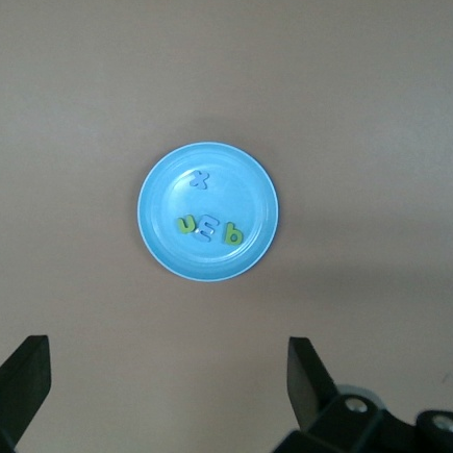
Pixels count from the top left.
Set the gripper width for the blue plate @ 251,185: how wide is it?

200 mm

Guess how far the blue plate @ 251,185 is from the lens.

585 mm

